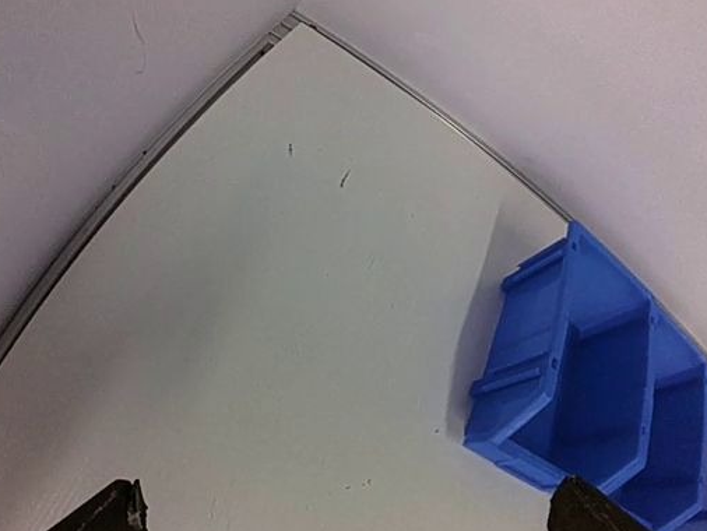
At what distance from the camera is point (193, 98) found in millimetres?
442

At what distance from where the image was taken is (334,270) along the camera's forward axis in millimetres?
431

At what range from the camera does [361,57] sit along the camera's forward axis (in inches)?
23.84

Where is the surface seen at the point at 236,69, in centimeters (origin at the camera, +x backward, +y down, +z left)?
(-48.3, -21.6, 12.8)

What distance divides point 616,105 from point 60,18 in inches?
23.33

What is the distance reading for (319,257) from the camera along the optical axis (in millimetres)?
428

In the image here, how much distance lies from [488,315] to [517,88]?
0.30 meters

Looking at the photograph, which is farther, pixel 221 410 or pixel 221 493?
pixel 221 410

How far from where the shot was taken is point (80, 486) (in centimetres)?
26.6

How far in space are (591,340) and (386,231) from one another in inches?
11.41

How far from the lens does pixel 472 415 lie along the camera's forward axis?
42.6cm

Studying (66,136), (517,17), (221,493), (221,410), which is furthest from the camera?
(517,17)

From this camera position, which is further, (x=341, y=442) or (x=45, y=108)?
(x=341, y=442)

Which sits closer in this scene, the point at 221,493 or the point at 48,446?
the point at 48,446

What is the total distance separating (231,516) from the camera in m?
0.31

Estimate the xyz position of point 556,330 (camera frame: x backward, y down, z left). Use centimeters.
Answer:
(-37.9, 5.5, -17.4)

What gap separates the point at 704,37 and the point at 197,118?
1.867 feet

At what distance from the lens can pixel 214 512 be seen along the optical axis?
30.2cm

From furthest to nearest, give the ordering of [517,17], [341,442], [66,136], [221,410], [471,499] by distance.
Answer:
[517,17]
[471,499]
[341,442]
[221,410]
[66,136]

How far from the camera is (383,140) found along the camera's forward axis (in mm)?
529

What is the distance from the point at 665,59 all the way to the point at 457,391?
0.46 m

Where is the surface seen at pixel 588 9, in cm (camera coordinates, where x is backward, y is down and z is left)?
(-44.3, -29.3, -26.9)

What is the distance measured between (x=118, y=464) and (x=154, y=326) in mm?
108
